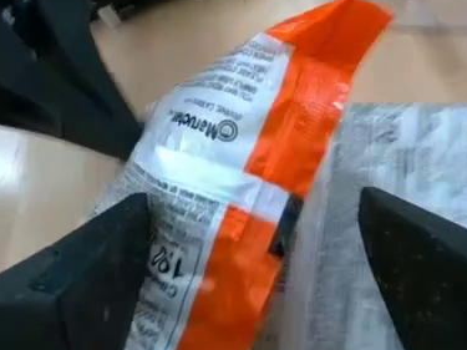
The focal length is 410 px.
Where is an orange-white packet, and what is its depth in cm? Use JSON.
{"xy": [229, 153], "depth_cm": 10.5}
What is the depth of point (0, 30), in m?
0.144
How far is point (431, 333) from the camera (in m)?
0.076
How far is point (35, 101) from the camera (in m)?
0.151
